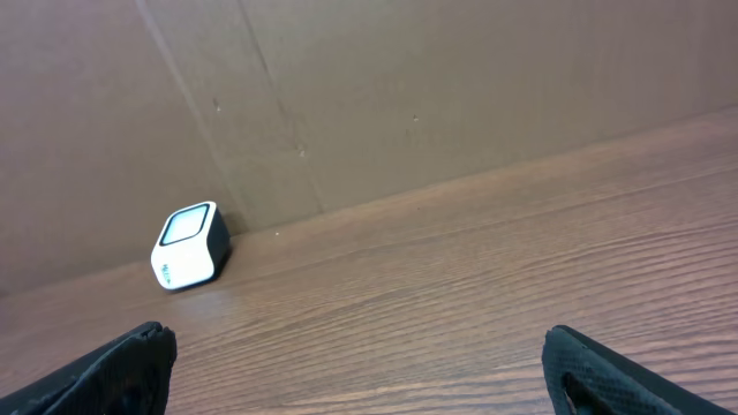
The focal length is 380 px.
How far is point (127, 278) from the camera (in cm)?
67.5
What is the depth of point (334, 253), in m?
0.525
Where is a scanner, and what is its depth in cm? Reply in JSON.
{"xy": [188, 244], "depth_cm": 54.3}
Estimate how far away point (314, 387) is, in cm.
32.7
